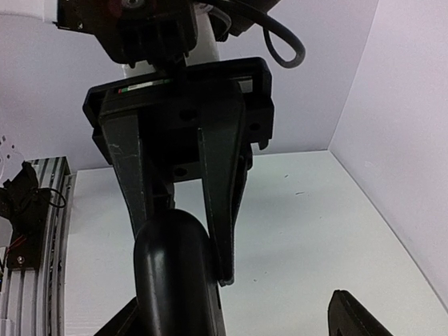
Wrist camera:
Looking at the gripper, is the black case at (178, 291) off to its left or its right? left
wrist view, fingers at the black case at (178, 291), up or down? up
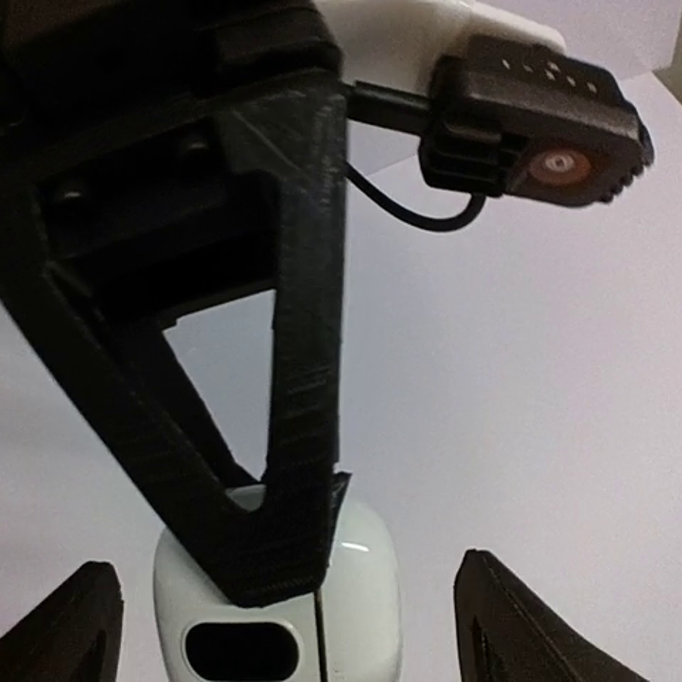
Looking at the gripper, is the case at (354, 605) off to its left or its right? right
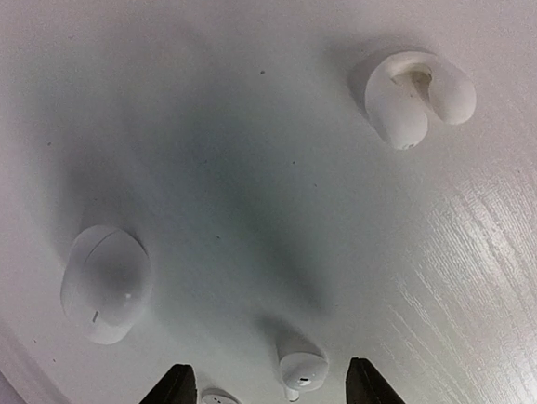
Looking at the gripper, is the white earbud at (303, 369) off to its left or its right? right
